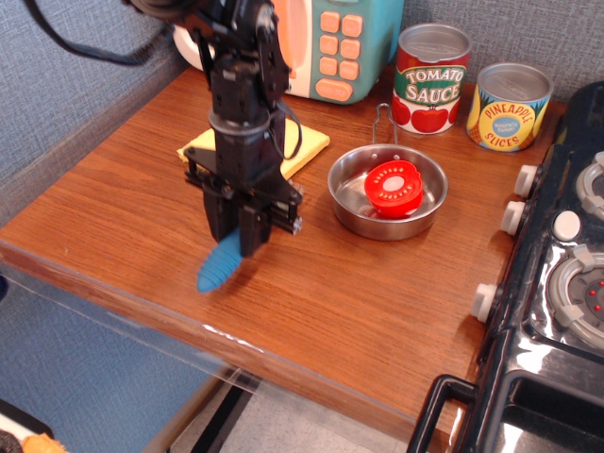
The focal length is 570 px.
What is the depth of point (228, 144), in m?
0.379
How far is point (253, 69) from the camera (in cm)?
34.9
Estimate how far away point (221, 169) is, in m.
0.397
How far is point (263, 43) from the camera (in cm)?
32.6
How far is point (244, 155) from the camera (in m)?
0.376
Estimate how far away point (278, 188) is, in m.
0.390
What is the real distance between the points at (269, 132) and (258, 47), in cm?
6.6
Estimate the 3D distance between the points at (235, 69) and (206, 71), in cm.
2.1
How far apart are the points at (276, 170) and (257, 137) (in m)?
0.037
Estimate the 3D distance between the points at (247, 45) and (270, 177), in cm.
10.3
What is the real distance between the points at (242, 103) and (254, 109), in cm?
0.9
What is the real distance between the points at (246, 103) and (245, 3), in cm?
6.5
